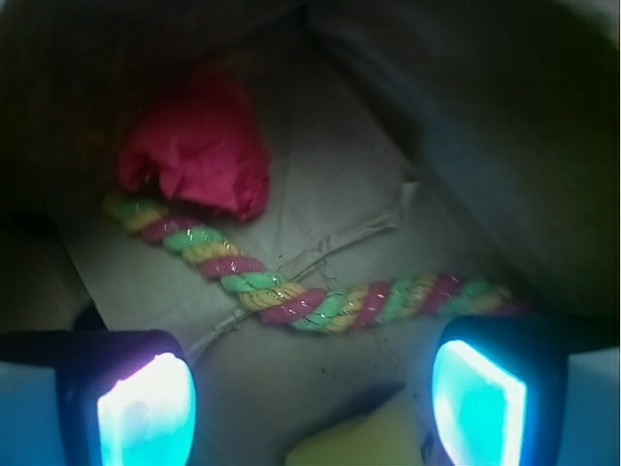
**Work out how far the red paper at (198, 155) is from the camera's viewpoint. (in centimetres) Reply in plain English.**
In camera coordinates, the red paper at (198, 155) has a depth of 10.8 centimetres.

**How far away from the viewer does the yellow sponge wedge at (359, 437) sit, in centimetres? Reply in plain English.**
The yellow sponge wedge at (359, 437) is at a depth of 12.4 centimetres.

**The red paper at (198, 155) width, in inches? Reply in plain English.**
A gripper closing on the red paper at (198, 155) needs an opening of about 1.9 inches.

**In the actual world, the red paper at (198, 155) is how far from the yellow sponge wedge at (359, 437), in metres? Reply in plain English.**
Measured point to point, the red paper at (198, 155) and the yellow sponge wedge at (359, 437) are 0.123 metres apart.

